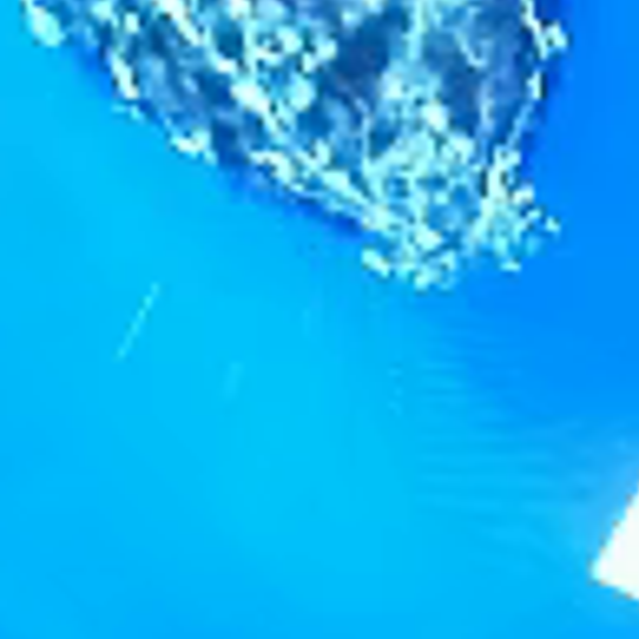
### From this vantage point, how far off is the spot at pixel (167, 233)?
It's about 37.8 cm away.

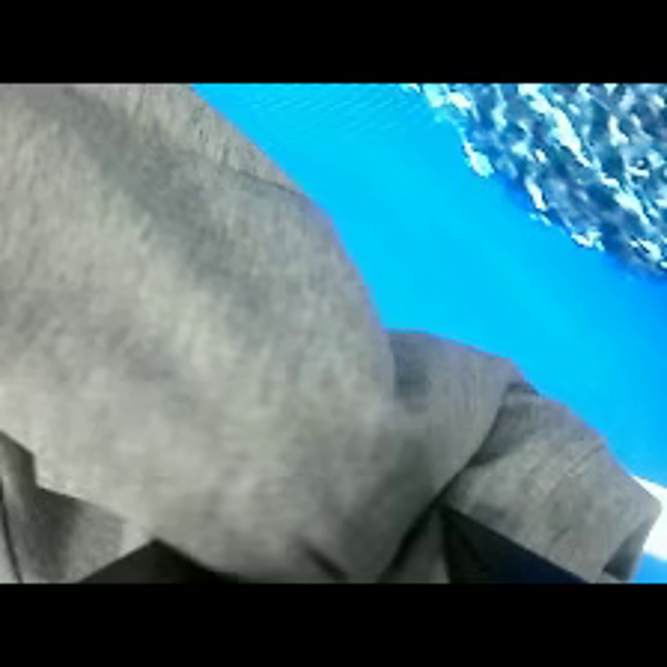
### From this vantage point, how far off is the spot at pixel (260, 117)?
It's about 23.6 cm away.

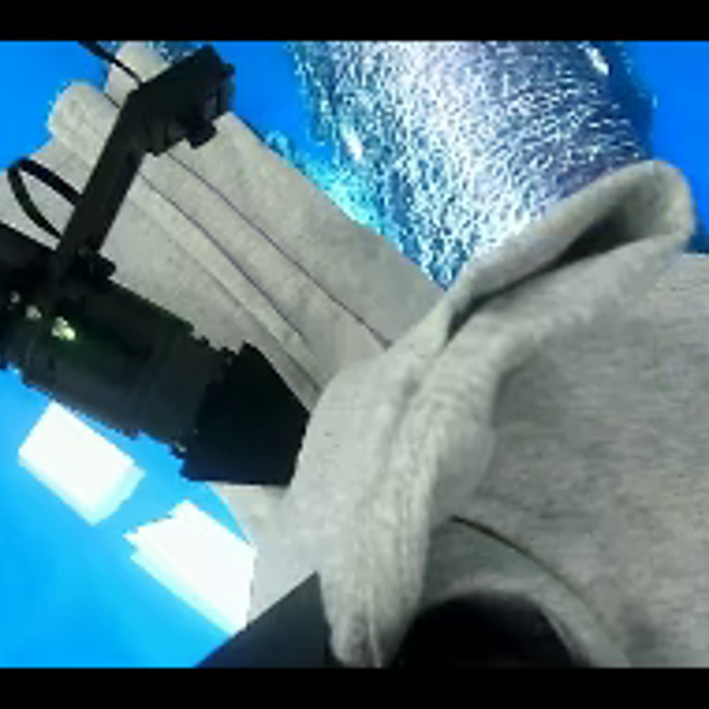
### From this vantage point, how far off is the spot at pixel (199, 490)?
It's about 50.9 cm away.

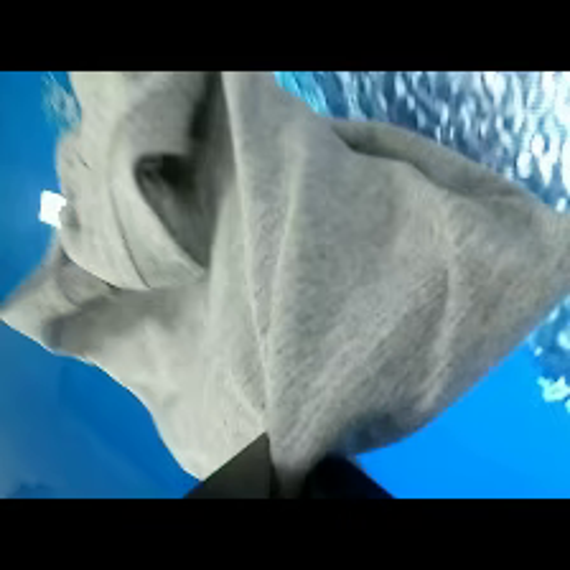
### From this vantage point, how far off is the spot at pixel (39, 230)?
It's about 47.6 cm away.

